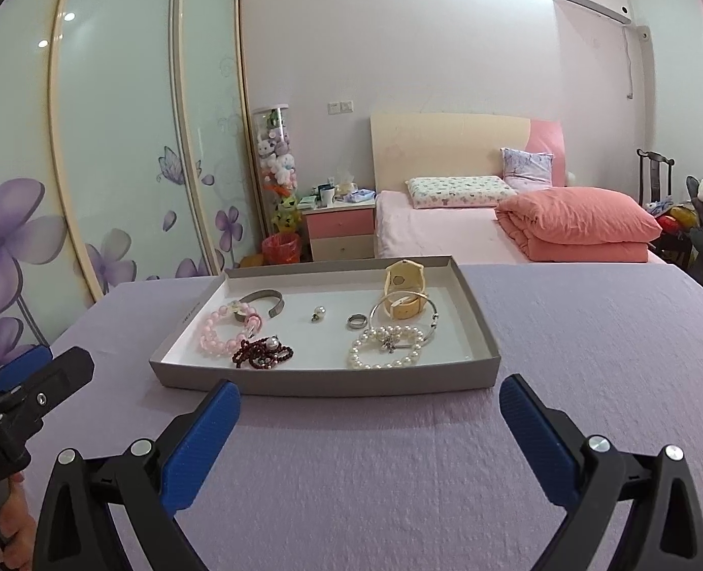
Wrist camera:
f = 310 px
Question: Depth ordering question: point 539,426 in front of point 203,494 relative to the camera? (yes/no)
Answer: yes

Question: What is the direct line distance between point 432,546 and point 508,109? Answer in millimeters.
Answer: 2494

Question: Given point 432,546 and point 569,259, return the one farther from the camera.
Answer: point 569,259

